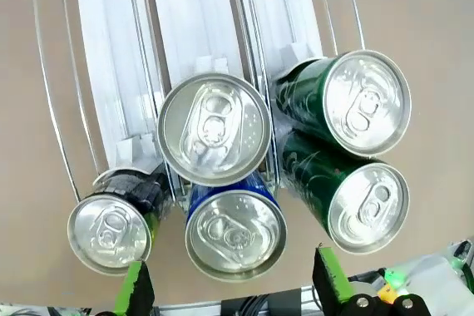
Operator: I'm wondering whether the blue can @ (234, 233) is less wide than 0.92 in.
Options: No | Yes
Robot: No
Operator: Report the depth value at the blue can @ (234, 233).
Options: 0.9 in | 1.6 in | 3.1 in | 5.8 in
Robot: 5.8 in
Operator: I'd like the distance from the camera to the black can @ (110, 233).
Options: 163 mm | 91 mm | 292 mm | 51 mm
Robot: 163 mm
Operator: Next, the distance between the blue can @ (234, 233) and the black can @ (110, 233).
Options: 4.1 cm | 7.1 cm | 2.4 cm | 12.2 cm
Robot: 7.1 cm
